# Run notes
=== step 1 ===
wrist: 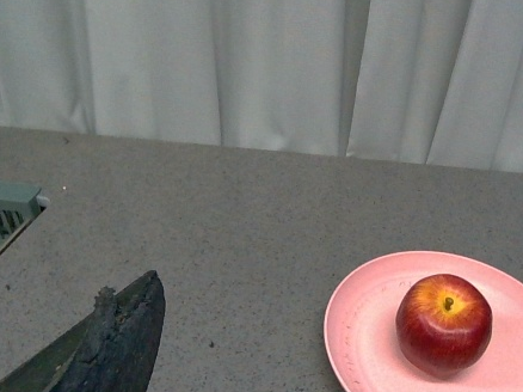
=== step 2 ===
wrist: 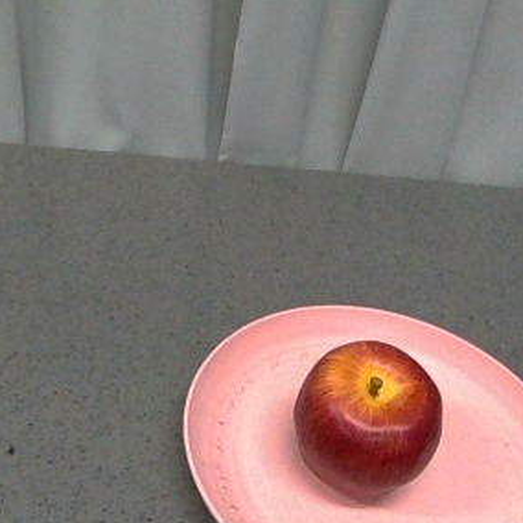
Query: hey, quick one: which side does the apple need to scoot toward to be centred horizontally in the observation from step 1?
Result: Left
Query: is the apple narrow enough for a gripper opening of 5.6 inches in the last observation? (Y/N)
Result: Y
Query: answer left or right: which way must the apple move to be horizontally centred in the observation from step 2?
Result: Left
